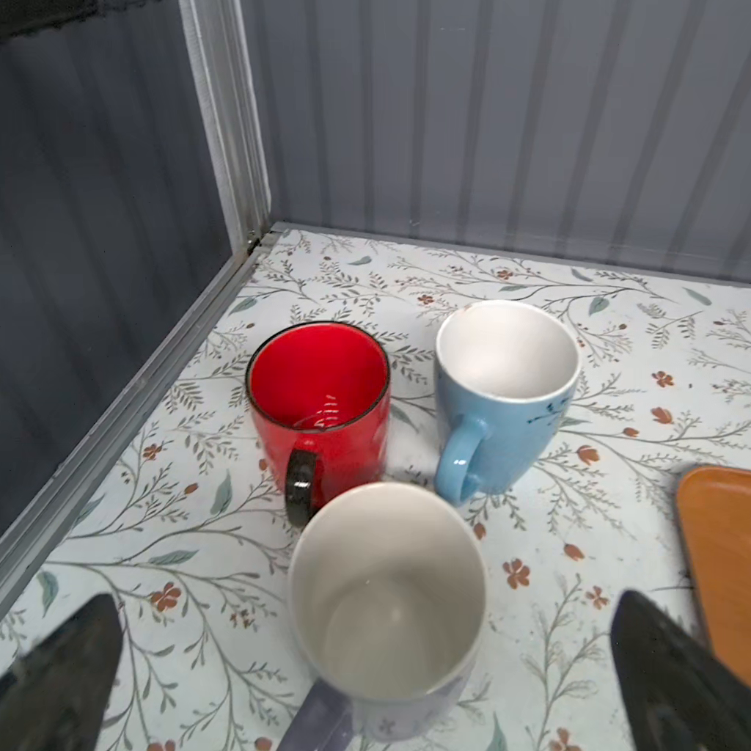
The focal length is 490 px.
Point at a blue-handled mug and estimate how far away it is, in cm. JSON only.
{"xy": [386, 579], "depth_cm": 29.3}
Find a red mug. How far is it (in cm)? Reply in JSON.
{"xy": [317, 370], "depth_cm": 34.9}
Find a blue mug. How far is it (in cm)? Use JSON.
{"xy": [508, 352], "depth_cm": 32.6}
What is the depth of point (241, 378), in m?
0.416
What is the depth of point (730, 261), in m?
0.514
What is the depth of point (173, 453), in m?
0.364
